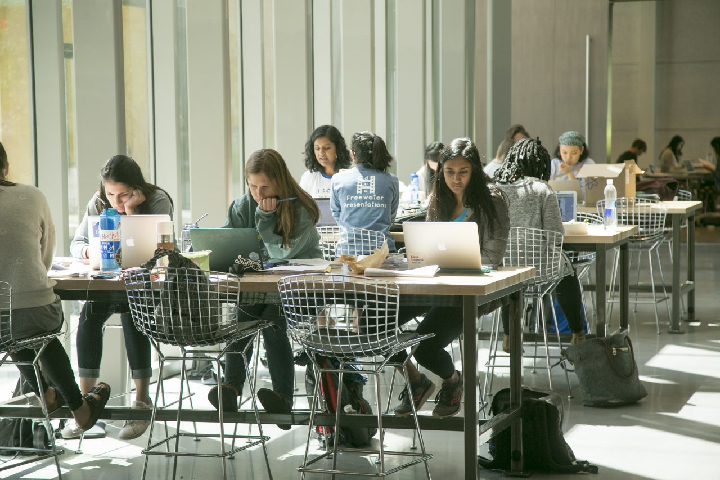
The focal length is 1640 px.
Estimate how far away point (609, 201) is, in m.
10.750
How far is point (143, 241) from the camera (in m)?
7.148
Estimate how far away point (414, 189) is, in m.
14.977
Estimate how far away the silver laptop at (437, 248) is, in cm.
677.3
